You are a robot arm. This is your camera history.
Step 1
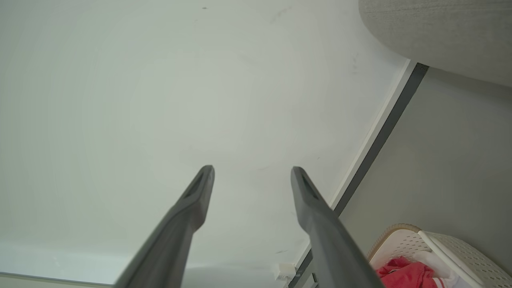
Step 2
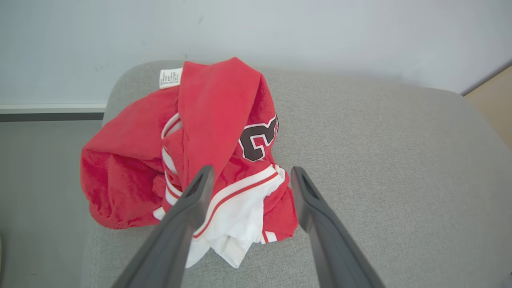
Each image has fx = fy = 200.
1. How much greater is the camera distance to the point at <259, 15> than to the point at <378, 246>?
0.15 metres
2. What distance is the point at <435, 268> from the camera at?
0.26 metres
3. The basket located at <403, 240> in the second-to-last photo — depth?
0.42 metres
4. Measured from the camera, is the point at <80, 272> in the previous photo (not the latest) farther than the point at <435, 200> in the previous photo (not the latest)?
yes
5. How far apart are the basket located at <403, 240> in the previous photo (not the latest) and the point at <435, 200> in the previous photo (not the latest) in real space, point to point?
0.14 metres
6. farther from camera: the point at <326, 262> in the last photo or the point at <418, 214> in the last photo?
the point at <418, 214> in the last photo
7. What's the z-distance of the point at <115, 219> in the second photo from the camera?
0.18 metres
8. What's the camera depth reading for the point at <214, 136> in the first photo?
0.59 metres
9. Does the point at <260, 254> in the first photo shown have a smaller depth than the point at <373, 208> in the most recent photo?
no
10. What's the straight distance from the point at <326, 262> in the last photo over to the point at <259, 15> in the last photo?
0.48 metres
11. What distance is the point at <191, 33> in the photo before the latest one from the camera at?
0.45 metres
